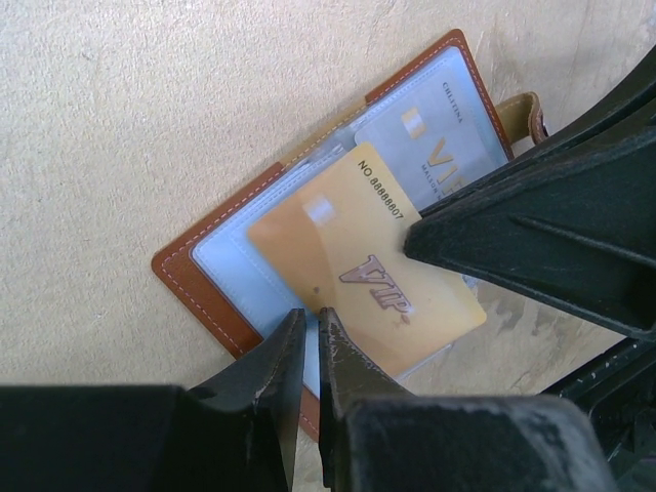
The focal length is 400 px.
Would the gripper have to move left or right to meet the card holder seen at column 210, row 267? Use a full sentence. Measured against the claw, the card holder seen at column 210, row 267 lies left.
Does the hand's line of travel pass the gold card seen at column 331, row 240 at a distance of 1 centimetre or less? Nope.
